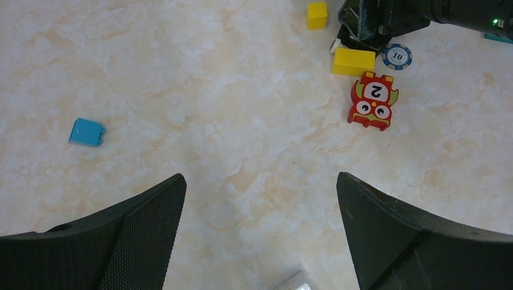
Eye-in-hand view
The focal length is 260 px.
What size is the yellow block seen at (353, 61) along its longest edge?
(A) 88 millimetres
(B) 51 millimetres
B
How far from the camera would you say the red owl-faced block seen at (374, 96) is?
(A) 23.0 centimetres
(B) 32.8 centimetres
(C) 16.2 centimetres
B
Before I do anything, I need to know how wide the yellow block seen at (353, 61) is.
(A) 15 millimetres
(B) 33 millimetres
B
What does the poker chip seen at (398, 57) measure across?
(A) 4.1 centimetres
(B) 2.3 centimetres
A
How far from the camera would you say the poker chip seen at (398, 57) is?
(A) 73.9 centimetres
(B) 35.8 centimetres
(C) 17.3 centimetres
B
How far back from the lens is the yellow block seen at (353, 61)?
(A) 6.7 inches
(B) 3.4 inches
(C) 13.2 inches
C
